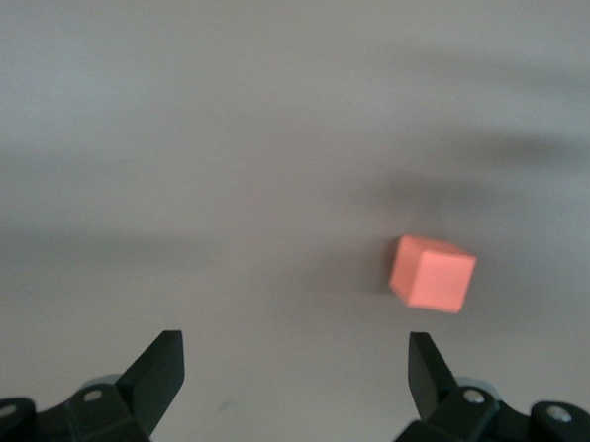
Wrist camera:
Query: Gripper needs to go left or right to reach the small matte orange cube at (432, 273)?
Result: right
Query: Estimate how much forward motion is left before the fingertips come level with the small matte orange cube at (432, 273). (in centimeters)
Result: roughly 22.5 cm
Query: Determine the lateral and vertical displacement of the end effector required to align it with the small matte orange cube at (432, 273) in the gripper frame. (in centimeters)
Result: right by 12.4 cm, down by 2.3 cm
